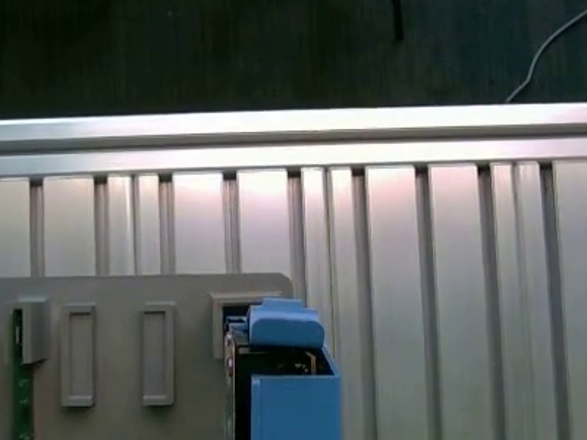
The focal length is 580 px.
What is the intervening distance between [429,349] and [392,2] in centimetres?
104.9

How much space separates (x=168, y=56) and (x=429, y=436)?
103.8 cm

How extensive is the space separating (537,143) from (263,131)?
172 millimetres

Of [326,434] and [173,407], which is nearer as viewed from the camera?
[326,434]

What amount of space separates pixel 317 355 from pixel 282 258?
215 mm

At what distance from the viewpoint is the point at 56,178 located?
344mm

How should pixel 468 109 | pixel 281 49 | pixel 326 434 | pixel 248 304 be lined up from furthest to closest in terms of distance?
pixel 281 49 → pixel 468 109 → pixel 248 304 → pixel 326 434

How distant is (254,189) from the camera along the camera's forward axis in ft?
1.18

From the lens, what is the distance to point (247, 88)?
4.006 feet

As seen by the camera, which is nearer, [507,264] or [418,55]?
[507,264]

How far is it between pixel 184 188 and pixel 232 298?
76 millimetres

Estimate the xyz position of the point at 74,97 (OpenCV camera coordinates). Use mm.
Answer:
(-450, -252, 1176)

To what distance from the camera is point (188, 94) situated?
1.20 metres

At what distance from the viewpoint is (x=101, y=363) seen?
1.063 feet

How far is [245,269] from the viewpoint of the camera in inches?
13.79

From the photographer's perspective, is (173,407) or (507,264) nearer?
(173,407)

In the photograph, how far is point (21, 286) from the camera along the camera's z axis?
0.33 meters

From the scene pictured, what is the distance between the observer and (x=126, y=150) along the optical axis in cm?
35.2

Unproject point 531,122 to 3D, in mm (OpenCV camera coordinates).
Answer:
(148, -60, 382)

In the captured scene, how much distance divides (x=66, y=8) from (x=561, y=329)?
116.5cm

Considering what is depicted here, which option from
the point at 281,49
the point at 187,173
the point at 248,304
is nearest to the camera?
the point at 248,304

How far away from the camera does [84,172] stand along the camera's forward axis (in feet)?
1.14

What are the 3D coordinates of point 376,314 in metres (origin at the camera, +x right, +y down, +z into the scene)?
(0.050, 0.058, 0.357)
